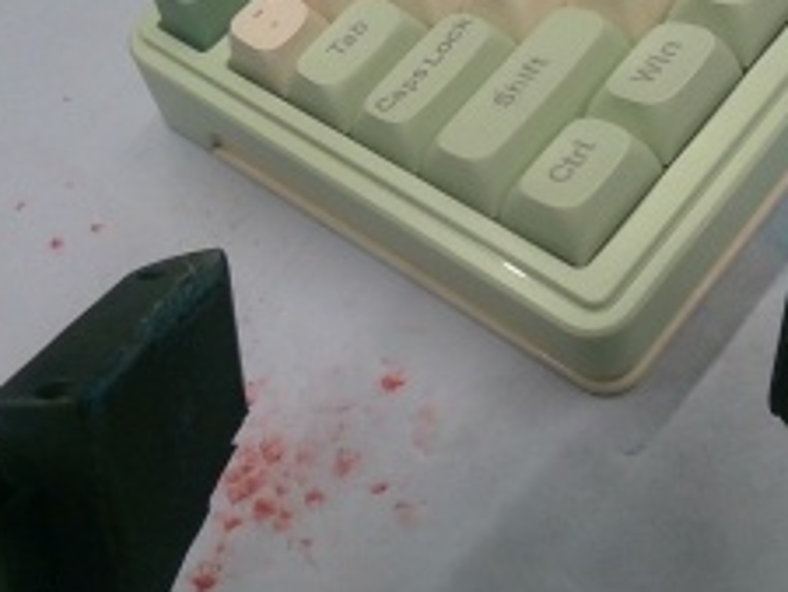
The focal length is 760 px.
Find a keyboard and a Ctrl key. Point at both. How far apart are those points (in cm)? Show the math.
Keyboard: pixel (537, 99), depth ≈ 12.9 cm
Ctrl key: pixel (579, 190), depth ≈ 11.9 cm
Difference in the image plane ≈ 1.8 cm
Depth difference = 12.9 - 11.9 = 1.0 cm
Straight-line distance = √(difference in the image plane² + depth difference²) = √(1.8² + 1.0²) = 2.1 cm
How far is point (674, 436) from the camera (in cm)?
12.7
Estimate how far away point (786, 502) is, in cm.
11.7
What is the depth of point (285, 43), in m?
0.15
